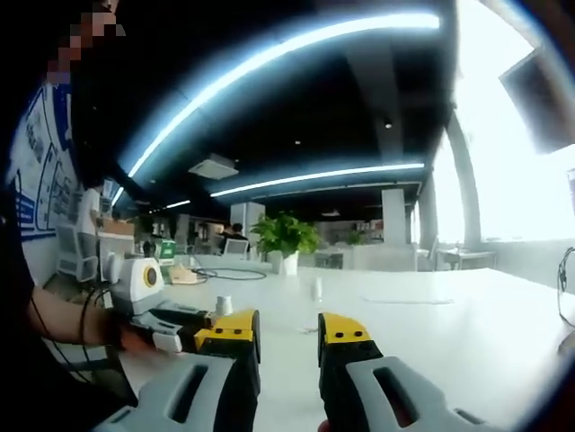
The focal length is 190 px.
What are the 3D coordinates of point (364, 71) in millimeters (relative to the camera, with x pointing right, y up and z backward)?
(767, 1687, -1531)

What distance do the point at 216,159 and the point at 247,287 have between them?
3.326 metres

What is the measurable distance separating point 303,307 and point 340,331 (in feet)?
1.429

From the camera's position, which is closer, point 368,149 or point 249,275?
point 249,275

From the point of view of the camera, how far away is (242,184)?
4.494 metres

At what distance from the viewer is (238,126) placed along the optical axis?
2.588 metres

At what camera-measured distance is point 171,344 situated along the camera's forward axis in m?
0.138

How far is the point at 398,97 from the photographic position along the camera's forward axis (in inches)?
72.03

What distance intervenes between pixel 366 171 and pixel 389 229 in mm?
1628

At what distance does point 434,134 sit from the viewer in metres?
2.358

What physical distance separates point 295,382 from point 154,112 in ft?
10.663

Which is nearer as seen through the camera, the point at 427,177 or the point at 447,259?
the point at 447,259

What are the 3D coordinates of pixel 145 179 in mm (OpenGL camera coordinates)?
(-3896, 1131, -3766)

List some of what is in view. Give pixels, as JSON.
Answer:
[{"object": "white table", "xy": [449, 316]}]

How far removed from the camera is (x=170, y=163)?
3.338 metres

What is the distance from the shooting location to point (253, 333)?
0.263 feet

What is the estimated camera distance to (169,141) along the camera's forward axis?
2.685m

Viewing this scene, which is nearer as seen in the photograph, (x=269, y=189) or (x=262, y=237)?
(x=262, y=237)
